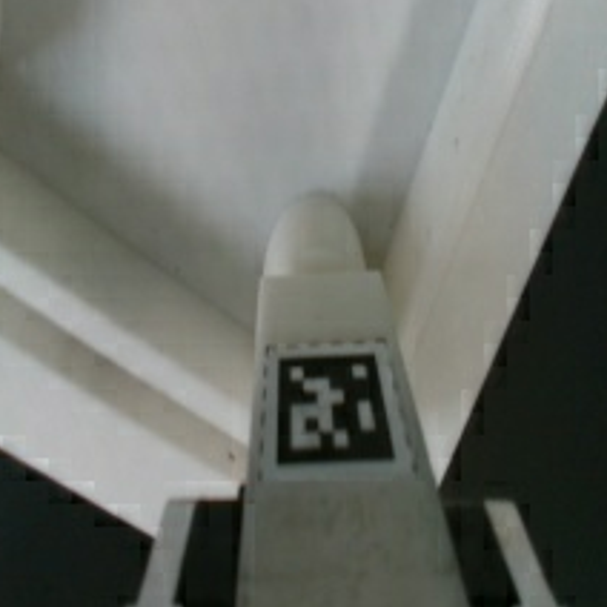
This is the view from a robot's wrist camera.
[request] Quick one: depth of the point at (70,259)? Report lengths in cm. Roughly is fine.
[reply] 13 cm
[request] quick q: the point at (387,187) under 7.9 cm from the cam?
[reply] No
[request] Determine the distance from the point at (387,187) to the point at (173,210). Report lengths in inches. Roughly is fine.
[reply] 3 in
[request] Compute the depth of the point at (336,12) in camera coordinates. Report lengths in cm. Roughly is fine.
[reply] 13 cm
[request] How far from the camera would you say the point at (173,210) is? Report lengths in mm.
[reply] 141 mm
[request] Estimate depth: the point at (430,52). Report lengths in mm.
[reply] 133 mm
